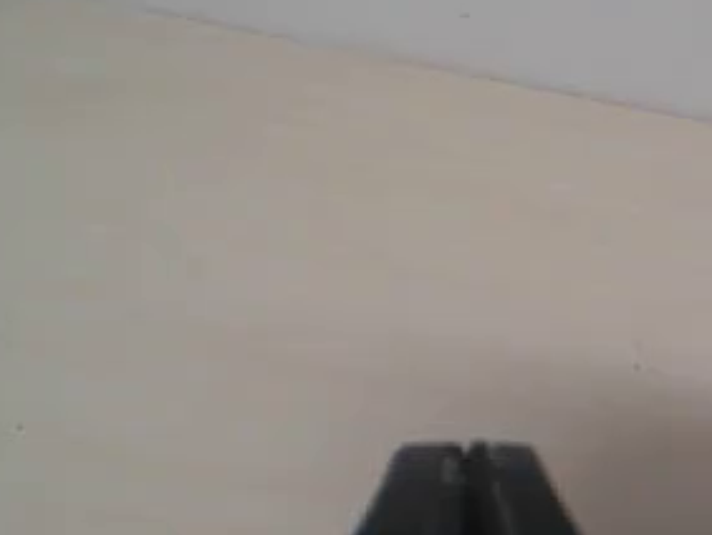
How far from the camera would you say pixel 559,352 is?
Options: 228 millimeters | 475 millimeters

475 millimeters

please estimate depth for pixel 526,6
Options: 222 millimeters | 381 millimeters | 656 millimeters

656 millimeters

Under 1000 millimeters from the camera, pixel 266,112?
Options: Yes | No

Yes

Estimate the distance between the camera and pixel 526,69.
Options: 677 millimeters | 1028 millimeters

677 millimeters

